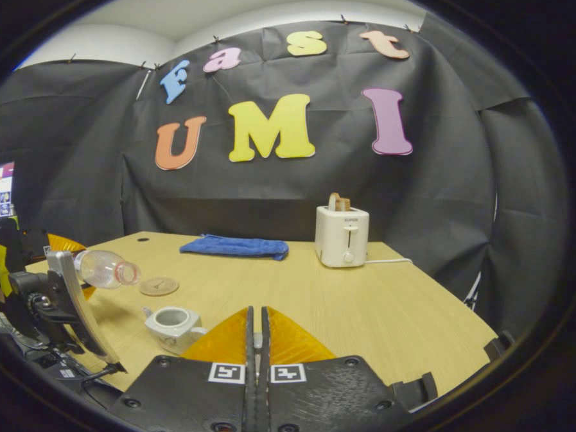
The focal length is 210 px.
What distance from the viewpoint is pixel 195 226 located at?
2.725 ft

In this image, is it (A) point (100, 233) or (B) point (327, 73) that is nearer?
(B) point (327, 73)

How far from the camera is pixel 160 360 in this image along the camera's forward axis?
2.10 inches

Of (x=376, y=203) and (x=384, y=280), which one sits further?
(x=376, y=203)

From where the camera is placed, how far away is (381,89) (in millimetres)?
560

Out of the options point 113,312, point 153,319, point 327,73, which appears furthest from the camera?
point 327,73

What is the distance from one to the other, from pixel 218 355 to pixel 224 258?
0.537 m

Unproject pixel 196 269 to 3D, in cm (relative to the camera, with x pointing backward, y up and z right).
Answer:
(-48.2, -16.0, -23.6)

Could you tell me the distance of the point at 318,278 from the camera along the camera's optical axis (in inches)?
17.85

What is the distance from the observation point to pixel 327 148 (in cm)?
68.2

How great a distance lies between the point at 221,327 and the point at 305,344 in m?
0.053

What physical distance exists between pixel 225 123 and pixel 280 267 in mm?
712

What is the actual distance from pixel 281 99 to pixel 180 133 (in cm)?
53.4

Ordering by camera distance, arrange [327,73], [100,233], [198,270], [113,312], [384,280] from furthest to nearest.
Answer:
[100,233] → [327,73] → [198,270] → [384,280] → [113,312]

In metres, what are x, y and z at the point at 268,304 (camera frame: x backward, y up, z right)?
(-0.336, -0.181, -0.032)

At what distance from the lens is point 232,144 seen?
780mm

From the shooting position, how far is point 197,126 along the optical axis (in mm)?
817

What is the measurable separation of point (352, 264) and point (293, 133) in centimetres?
55.0

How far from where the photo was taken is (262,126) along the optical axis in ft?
2.431

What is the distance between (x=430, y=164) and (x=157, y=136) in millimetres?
1301

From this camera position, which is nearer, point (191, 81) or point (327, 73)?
point (327, 73)

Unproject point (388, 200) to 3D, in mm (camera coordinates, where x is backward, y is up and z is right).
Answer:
(-652, 61, 352)

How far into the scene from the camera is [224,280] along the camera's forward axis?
1.408 ft
